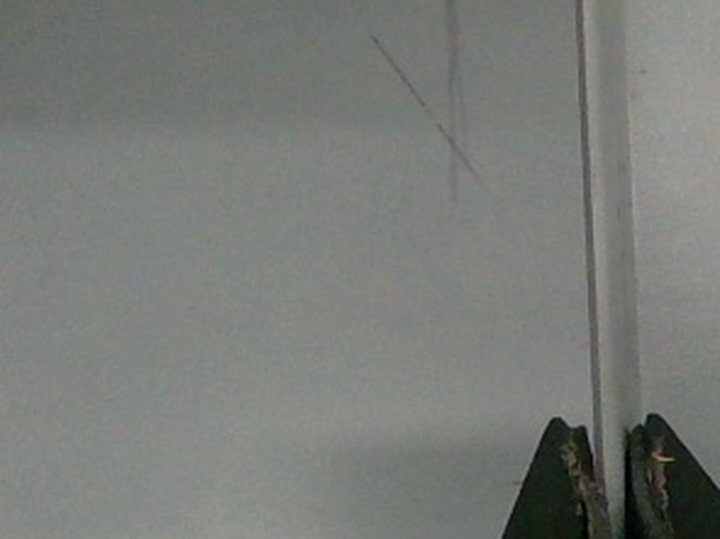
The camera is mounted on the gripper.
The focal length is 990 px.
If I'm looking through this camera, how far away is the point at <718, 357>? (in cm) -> 10.9 centimetres
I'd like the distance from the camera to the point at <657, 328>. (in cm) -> 11.8 centimetres
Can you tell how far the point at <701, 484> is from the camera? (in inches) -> 3.2 inches
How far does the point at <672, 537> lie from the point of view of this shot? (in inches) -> 3.1 inches
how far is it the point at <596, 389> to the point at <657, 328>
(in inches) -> 1.1 inches
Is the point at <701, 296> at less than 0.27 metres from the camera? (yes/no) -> Yes
